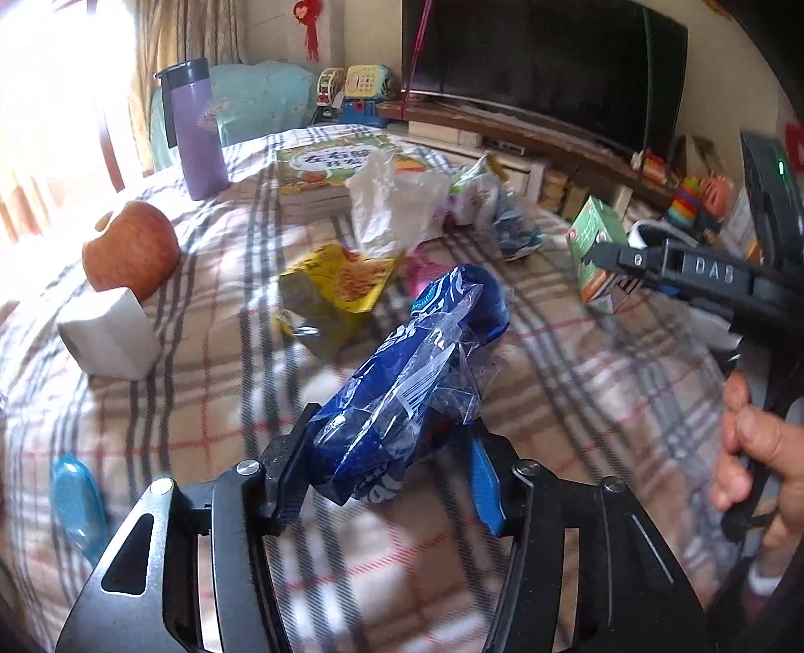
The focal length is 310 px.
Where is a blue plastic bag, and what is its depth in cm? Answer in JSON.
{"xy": [422, 382], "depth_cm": 9.7}
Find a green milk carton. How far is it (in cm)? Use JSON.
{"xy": [604, 289], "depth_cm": 16.8}
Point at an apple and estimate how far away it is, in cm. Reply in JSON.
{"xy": [135, 252], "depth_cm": 17.6}
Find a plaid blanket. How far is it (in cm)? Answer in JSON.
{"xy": [593, 398], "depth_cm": 14.7}
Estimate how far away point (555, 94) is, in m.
0.81
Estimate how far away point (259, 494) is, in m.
0.07
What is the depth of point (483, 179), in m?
0.21
